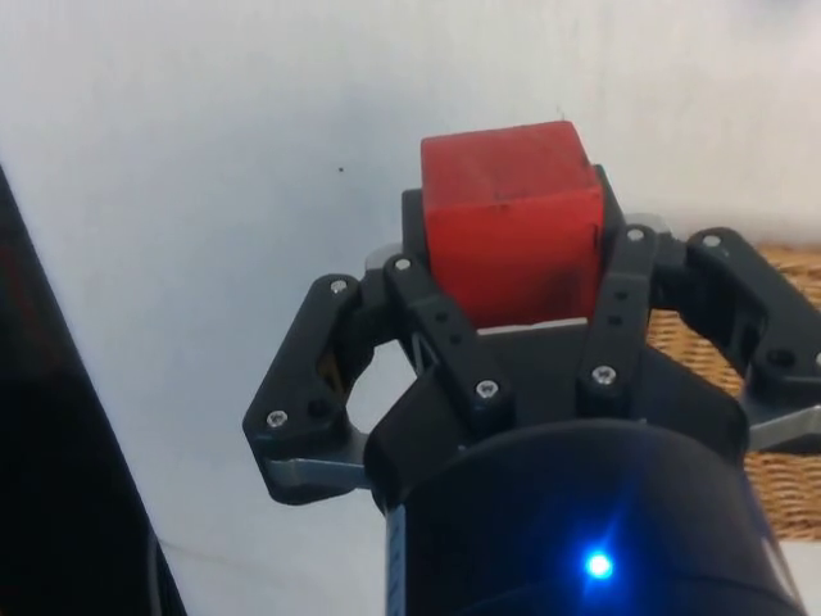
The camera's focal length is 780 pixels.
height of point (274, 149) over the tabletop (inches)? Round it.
It's 0 inches up.
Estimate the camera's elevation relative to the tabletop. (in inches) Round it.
The camera is at 15 inches.
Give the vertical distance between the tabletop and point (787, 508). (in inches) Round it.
It's 2 inches up.
